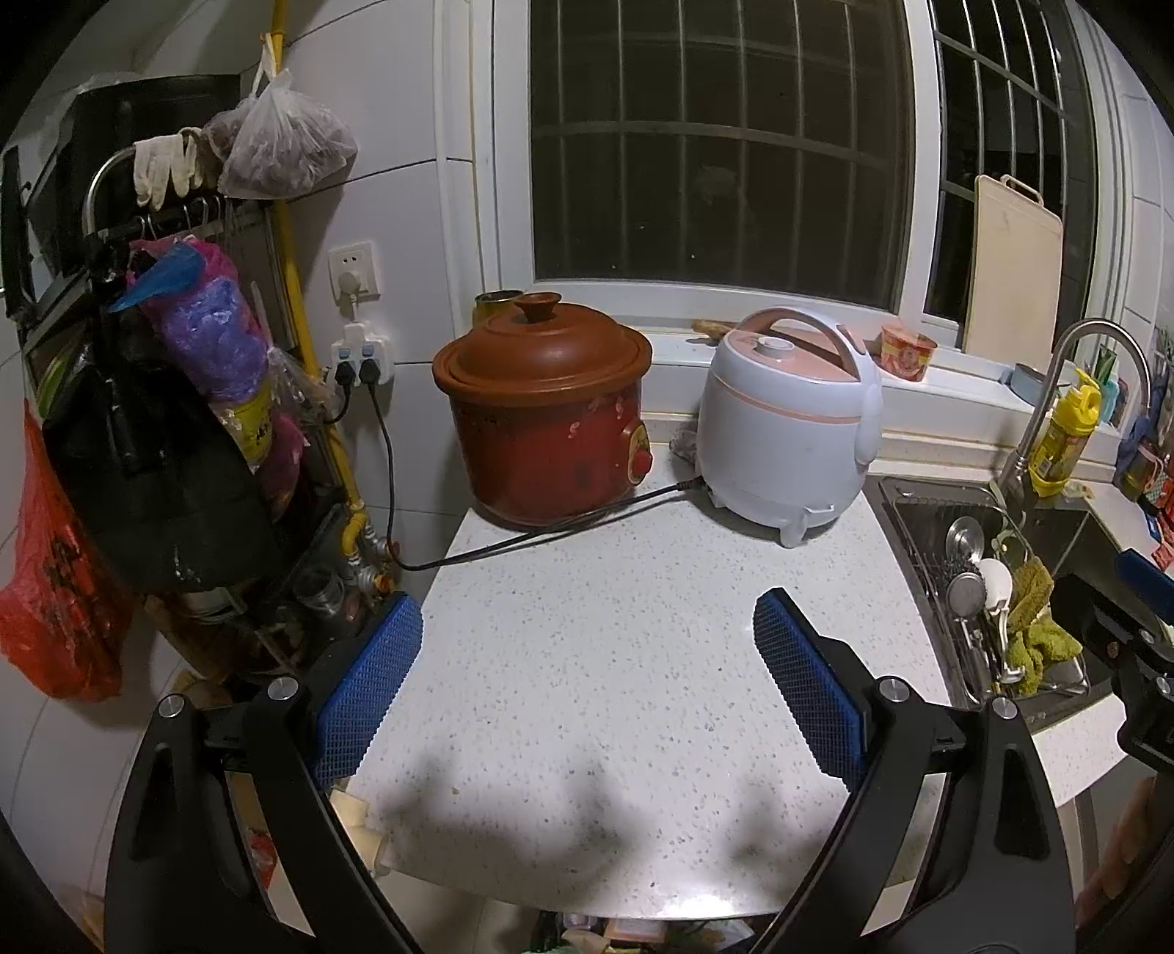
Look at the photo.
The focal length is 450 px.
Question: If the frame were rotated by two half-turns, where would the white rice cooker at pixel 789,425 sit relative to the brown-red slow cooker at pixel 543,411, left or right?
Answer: Right

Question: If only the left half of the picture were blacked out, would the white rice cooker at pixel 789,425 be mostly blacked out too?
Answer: No

